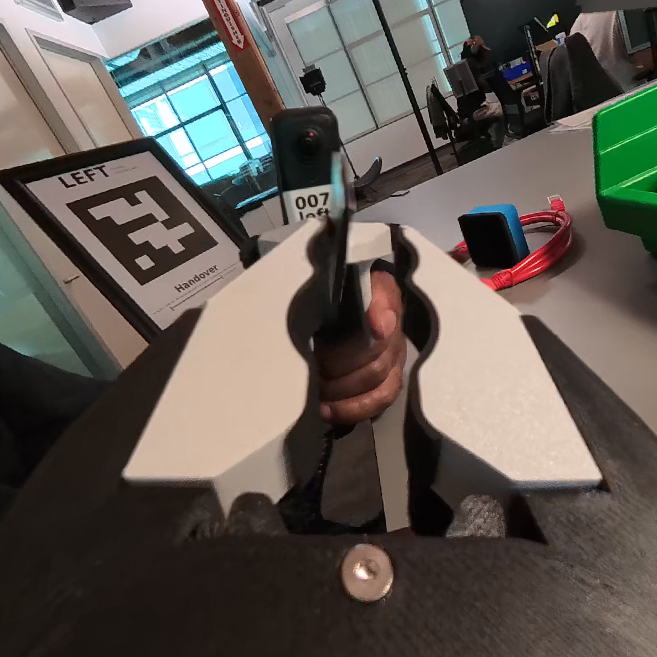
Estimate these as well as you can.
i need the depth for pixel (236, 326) 9.4 centimeters
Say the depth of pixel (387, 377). 26.4 centimeters
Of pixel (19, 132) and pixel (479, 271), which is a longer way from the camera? pixel (19, 132)
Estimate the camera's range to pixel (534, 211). 44.7 centimeters
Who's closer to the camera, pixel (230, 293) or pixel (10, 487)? pixel (230, 293)
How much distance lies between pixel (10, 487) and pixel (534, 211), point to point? 49.6 centimeters
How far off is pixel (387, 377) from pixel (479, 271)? 17.7 centimeters
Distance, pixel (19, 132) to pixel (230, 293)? 329.0 centimeters
